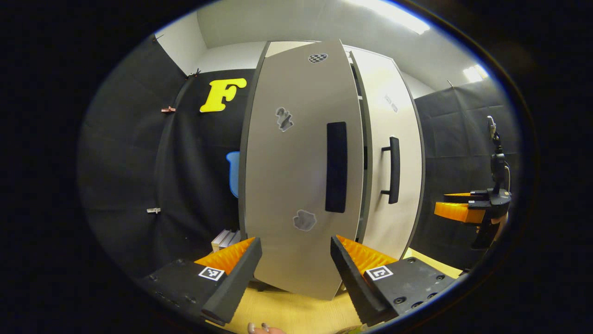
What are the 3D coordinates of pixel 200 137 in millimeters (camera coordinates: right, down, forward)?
(-576, -220, 739)

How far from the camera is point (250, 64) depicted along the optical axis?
80.8cm

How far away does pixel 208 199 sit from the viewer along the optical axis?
2.459 feet

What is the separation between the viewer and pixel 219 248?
1.293 feet

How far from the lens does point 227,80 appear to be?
2.533ft

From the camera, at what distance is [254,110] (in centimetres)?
33.9

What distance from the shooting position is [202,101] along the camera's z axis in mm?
735

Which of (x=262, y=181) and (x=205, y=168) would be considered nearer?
(x=262, y=181)

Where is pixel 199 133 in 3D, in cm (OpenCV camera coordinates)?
(-58.3, -24.4, 73.8)

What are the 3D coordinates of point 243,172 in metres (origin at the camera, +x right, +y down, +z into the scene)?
(-0.130, 0.010, 0.348)

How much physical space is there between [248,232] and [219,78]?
1.089 meters

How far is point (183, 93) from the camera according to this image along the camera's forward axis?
2.244 ft

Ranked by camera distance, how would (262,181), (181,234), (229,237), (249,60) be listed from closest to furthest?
(262,181) → (229,237) → (181,234) → (249,60)

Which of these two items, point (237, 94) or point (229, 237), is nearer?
point (229, 237)

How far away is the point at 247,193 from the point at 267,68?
397 millimetres

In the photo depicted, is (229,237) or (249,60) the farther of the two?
(249,60)

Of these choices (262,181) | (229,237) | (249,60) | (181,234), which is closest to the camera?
(262,181)

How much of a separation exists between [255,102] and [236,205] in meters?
0.664

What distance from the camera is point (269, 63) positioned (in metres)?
0.325

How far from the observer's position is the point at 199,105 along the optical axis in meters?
0.730

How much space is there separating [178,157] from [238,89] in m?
0.625

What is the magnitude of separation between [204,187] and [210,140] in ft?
1.032

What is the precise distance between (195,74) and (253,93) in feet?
3.144
